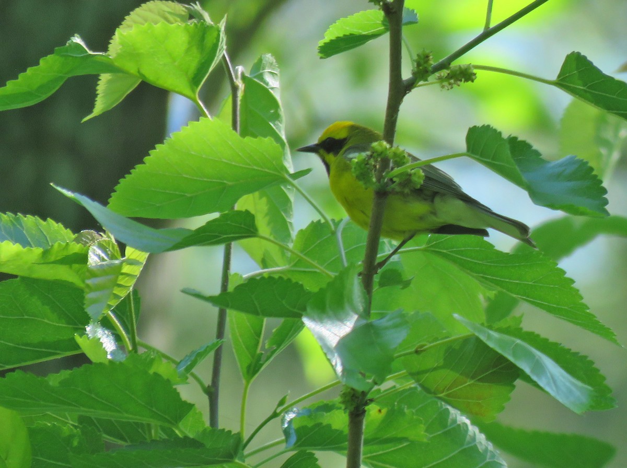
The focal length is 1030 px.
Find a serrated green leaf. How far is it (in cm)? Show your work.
Pixel: (275, 197)
Opposite edges: (261, 56), (273, 266)
Size in pixels = sqrt((273 - 261)^2 + (266 - 56)^2) = 210 px
Real size ≈ 9.0 cm
Distance from the camera = focal length * real size / size in pixels = 1030 * 9.0 / 210 = 44.1 cm
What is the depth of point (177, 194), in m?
0.370
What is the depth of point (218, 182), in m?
0.371
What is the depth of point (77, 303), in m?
0.376
